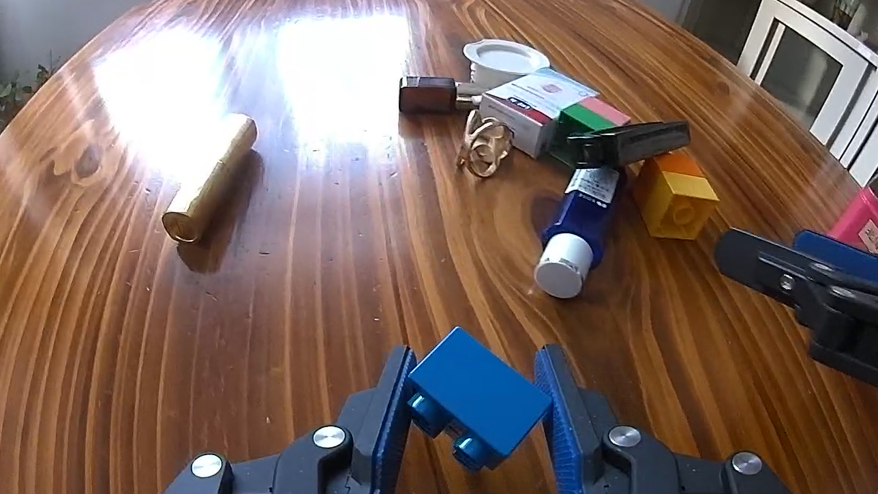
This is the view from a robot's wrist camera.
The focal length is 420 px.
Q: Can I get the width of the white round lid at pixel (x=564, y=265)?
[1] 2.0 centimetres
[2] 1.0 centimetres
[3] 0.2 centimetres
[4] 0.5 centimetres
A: 1
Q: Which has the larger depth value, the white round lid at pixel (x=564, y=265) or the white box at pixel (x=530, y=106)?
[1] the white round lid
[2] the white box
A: 2
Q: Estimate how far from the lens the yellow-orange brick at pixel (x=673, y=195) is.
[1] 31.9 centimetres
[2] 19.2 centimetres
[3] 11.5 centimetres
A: 2
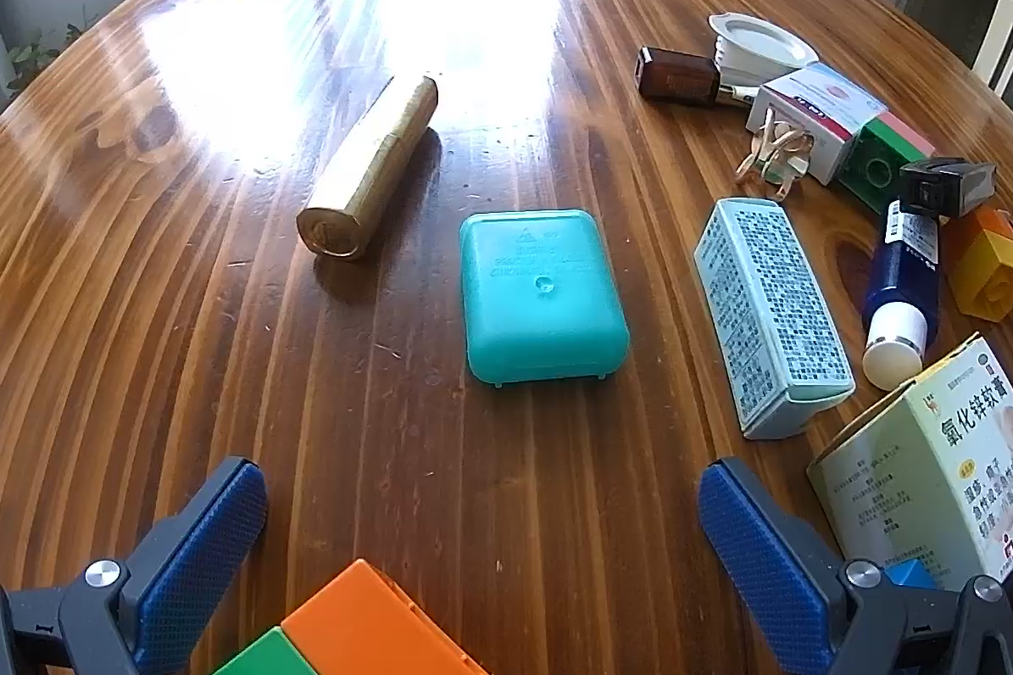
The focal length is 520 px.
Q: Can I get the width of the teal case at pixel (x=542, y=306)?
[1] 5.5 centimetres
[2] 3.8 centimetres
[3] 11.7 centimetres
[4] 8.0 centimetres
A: 2
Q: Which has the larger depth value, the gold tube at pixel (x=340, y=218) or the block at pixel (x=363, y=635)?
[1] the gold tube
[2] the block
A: 1
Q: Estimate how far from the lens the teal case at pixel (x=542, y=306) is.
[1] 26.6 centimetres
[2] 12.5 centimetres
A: 2
